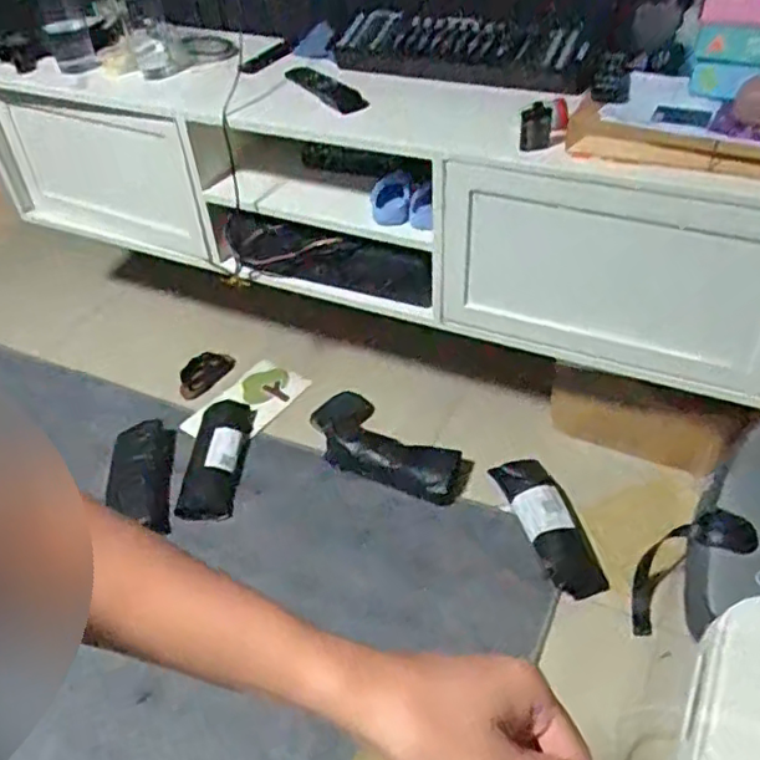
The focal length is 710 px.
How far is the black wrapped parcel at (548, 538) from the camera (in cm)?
131.6
